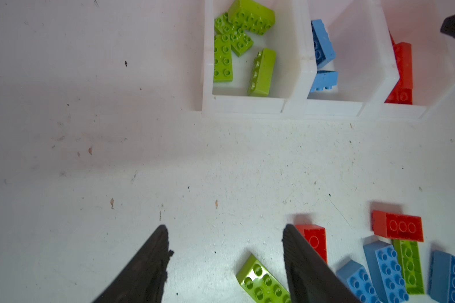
Which would be the incorrect pick if the instruction was 'take the one on the right in this view', the lime green lego at pixel x=250, y=15 or the blue brick at pixel x=384, y=268? Return JSON.
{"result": "the lime green lego"}
If I'm facing the camera, should I look to my right or left of the blue brick at pixel x=384, y=268 to find the lime green lego at pixel x=250, y=15? Return JSON.
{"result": "right"}
Discarding the one that sits higher in the picture, which of the lime green lego at pixel x=250, y=15 or the blue brick at pixel x=384, y=268 is kept? Return JSON.
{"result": "the blue brick"}
